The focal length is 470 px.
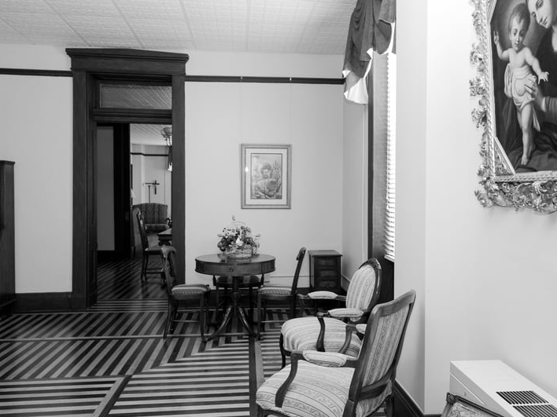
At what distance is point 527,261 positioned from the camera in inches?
84.4

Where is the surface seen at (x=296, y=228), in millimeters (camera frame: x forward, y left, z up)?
(6961, -273, -301)

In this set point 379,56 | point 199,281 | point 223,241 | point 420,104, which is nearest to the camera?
point 420,104

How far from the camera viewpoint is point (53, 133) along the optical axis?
6.60m

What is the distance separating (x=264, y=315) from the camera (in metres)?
6.31

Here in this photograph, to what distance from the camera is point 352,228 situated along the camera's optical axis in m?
6.31

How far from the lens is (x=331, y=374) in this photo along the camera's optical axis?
284 centimetres

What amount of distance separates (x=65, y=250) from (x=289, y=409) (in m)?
5.08

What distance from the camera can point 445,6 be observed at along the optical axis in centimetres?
268

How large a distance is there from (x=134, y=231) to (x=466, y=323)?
10682 mm

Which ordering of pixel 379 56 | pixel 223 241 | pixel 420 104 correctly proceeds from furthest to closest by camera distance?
1. pixel 223 241
2. pixel 379 56
3. pixel 420 104

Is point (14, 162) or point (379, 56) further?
point (14, 162)

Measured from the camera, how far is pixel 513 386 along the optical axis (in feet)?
6.68

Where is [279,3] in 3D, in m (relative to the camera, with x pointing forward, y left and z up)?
(5.05, -0.02, 2.24)

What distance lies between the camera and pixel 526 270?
2152 mm

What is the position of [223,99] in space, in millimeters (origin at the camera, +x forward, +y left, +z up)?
(6831, 801, 1601)

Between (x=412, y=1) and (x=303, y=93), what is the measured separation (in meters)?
4.02

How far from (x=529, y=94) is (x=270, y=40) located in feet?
15.9

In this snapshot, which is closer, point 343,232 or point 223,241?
point 223,241

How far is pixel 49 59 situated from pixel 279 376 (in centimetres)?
577

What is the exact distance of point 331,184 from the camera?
6997mm

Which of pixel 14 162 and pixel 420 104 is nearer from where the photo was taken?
pixel 420 104

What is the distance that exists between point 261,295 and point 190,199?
2088mm
